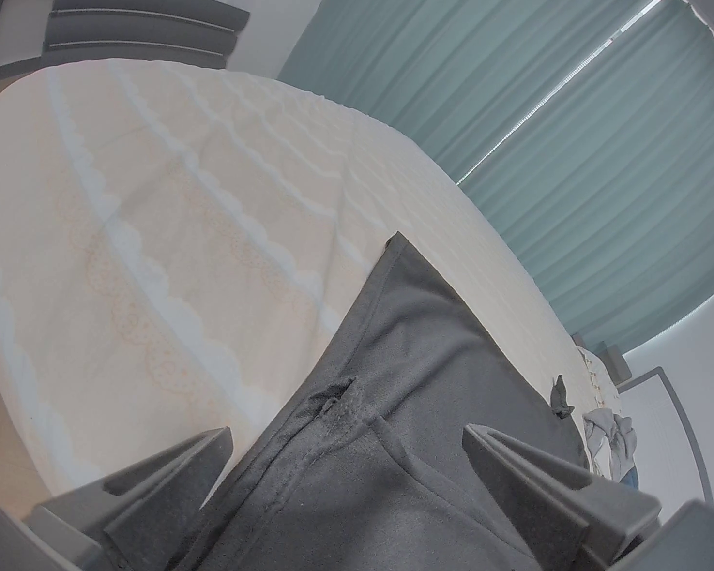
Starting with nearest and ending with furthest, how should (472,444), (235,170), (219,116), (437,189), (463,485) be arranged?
(472,444) < (463,485) < (235,170) < (219,116) < (437,189)

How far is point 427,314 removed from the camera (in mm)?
231

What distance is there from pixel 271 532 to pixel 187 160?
0.788 feet

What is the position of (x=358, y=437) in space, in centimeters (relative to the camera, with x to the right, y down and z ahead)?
(0.1, 8.1, 12.0)

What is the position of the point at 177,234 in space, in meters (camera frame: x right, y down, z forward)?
(-0.103, -0.032, 0.126)

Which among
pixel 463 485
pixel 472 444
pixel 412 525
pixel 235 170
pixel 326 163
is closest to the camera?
pixel 472 444

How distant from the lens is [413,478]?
0.121 metres

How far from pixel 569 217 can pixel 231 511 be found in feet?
6.005

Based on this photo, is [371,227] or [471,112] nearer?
[371,227]

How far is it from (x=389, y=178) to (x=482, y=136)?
1.298 metres

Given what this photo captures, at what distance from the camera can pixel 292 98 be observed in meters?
0.410

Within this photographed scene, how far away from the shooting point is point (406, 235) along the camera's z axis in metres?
0.325

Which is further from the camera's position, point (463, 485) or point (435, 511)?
point (463, 485)

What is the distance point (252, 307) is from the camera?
13.2cm

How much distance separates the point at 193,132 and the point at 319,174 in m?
0.141

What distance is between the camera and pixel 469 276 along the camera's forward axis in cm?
40.6

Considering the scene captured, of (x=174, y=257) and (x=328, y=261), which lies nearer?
(x=174, y=257)

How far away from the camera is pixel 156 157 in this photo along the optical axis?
0.145m

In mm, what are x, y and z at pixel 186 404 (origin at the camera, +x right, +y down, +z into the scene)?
(-72, 49, 86)

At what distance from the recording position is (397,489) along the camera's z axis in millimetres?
112

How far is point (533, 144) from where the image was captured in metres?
1.190

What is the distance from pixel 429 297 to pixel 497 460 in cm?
19.3

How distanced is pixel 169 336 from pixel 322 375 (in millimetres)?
82
